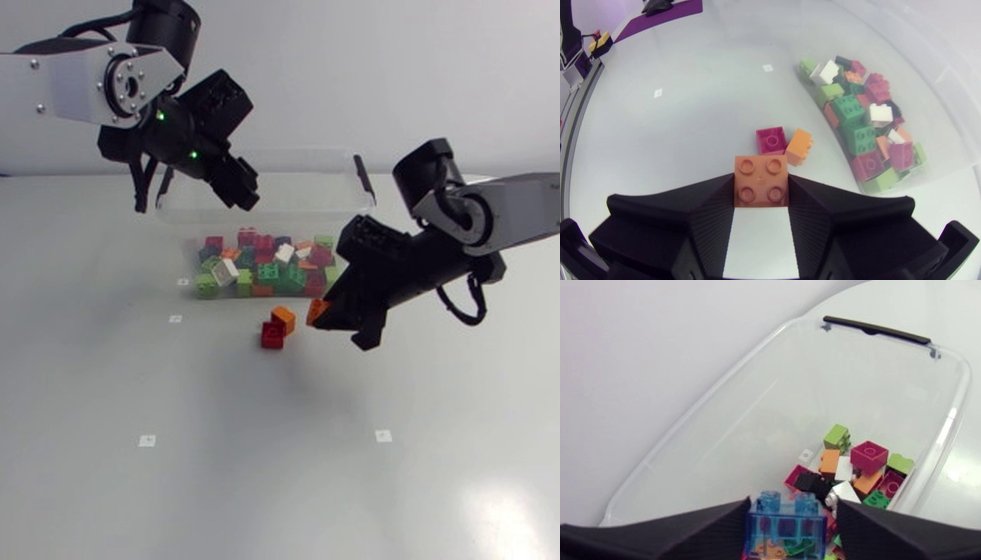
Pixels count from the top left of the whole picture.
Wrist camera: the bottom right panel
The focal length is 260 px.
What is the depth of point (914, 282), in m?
0.59
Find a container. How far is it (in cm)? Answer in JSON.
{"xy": [725, 422], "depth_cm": 23.7}
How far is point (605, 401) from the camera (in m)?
0.37
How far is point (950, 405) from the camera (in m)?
0.14
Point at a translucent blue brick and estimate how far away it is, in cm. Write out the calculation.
Position in the image: (783, 525)
Edges: (749, 524), (827, 529)
Size in the image = sqrt((827 - 749)^2 + (529 - 524)^2) = 78 px
Real size ≈ 3.0 cm
Depth = focal length * real size / size in the image = 260 * 3.0 / 78 = 10.0 cm
